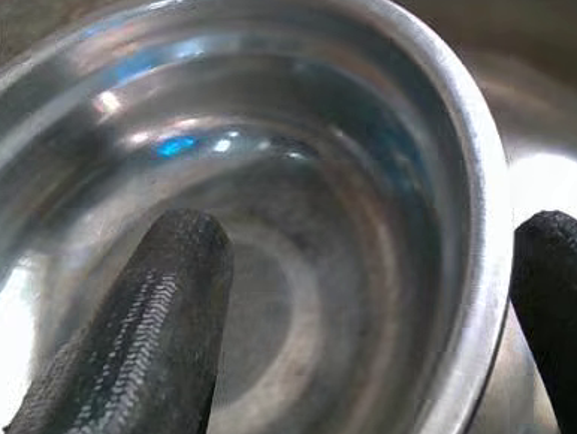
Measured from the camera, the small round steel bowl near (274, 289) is 142 millimetres away.
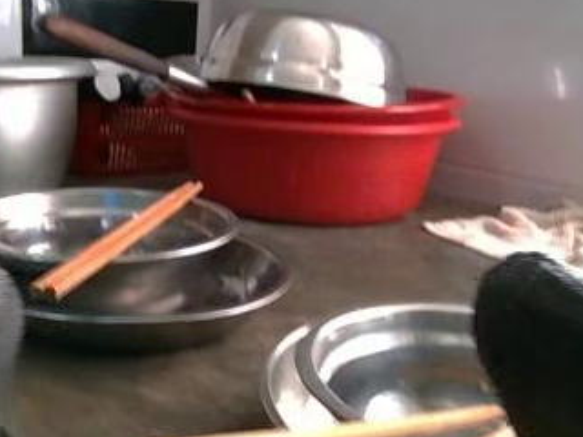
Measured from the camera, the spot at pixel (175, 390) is 325 millimetres away.
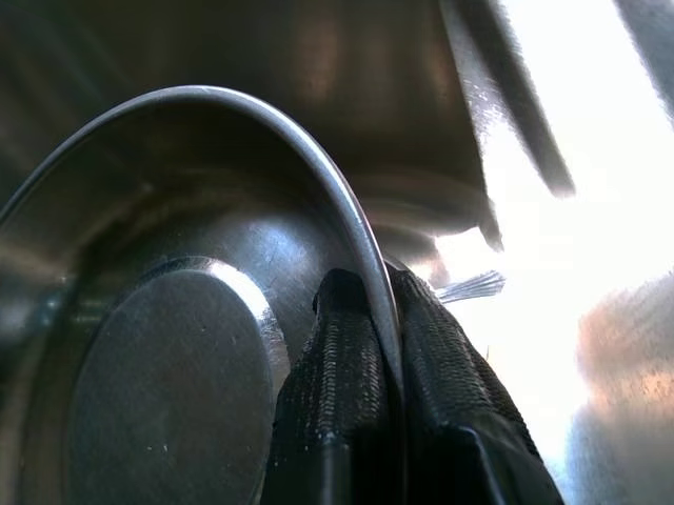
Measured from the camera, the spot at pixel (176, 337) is 143 millimetres away.
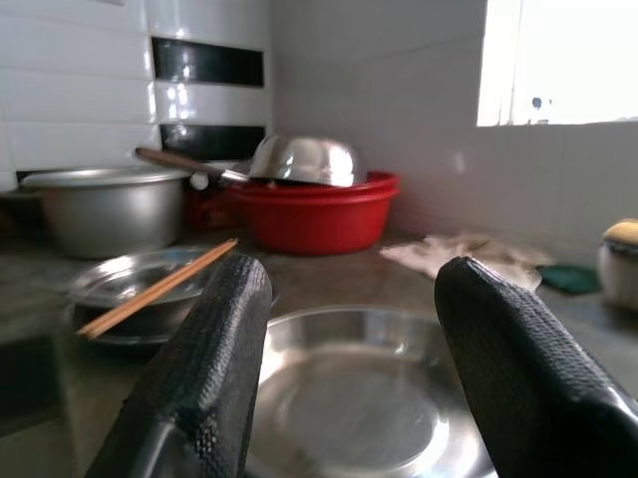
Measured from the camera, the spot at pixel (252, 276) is 87 millimetres away.
